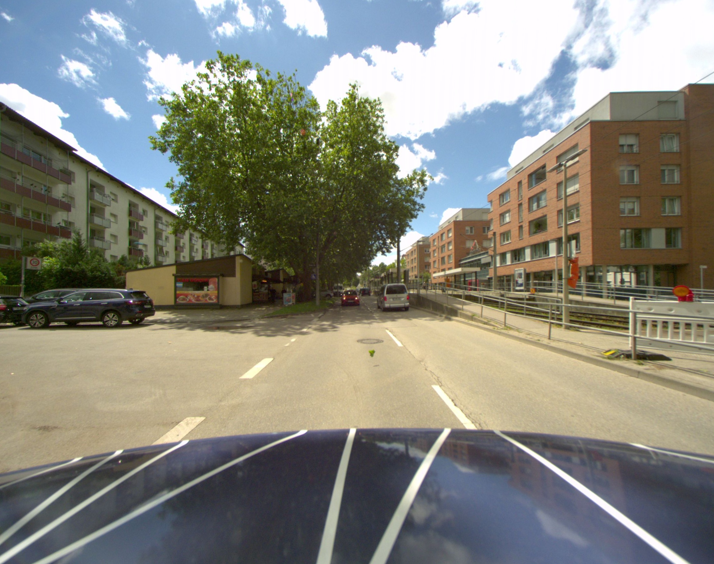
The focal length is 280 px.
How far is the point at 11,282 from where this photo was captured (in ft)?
68.2

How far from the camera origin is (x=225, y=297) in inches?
854

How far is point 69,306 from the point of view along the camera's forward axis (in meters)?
11.5

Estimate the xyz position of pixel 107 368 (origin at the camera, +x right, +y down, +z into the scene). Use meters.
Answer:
(-5.51, 1.92, 6.05)

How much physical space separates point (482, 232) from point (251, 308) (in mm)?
50807

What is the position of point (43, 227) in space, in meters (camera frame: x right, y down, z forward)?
(-28.38, -4.92, 25.08)

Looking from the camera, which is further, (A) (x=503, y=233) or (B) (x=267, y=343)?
(A) (x=503, y=233)

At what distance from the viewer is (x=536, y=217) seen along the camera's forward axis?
1272 inches

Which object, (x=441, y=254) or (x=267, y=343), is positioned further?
(x=441, y=254)

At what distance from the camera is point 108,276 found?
20486mm

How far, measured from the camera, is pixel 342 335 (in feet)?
33.1

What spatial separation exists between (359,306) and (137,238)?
3831 cm

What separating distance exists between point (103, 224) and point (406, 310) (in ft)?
126

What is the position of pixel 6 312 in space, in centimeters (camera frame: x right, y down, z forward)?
(-1480, 129, 1159)

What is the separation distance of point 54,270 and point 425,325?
2391 centimetres

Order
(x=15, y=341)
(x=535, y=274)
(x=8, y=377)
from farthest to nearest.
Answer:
(x=535, y=274) > (x=15, y=341) > (x=8, y=377)

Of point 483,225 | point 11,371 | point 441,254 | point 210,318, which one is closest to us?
point 11,371

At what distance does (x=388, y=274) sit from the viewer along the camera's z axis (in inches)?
1495

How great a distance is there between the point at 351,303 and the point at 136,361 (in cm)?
1920

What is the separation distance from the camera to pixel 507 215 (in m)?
39.1

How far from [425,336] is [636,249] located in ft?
89.6

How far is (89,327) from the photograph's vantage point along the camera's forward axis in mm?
12888

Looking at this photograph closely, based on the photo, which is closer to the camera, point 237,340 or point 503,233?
point 237,340
